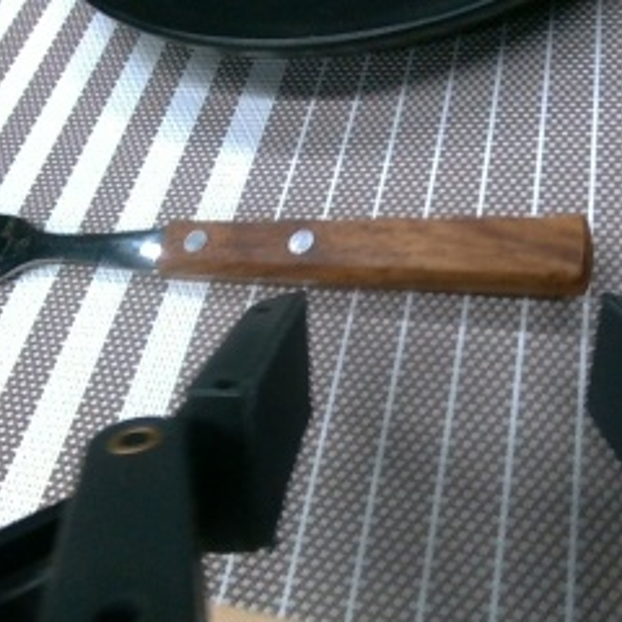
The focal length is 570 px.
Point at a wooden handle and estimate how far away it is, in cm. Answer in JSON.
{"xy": [470, 255], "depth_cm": 11.5}
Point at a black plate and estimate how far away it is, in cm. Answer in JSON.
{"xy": [252, 27], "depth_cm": 14.8}
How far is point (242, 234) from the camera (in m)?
0.130
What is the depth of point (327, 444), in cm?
11.7
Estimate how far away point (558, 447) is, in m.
0.109
